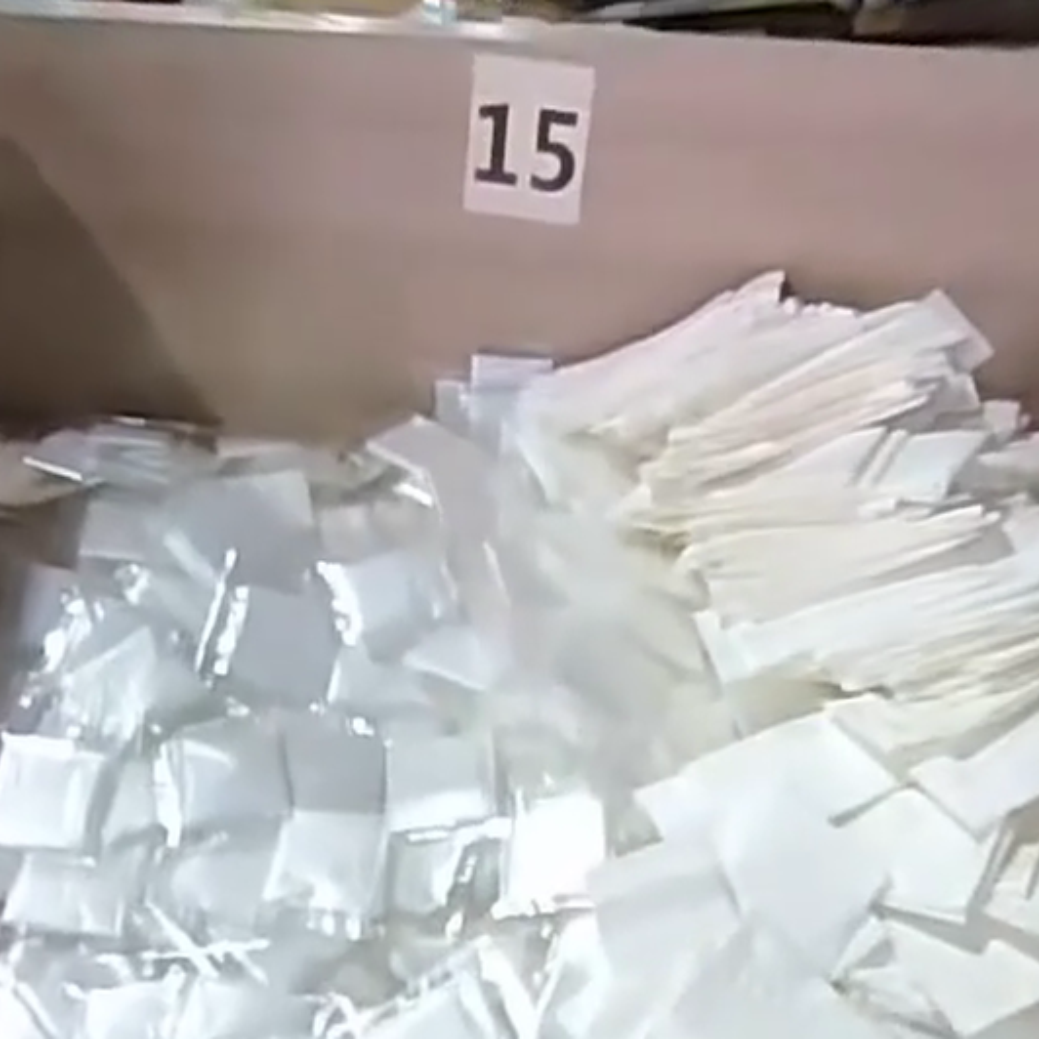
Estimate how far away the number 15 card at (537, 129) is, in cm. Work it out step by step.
Edges: (535, 58), (515, 217)
Actual size ≈ 6.8 cm
Apparent size = √((535 - 515)² + (217 - 58)²) = 160 px
Focal length ≈ 1440 px
Distance from the camera = focal length · actual size / apparent size = 1440 · 6.8 / 160 = 61.2 cm
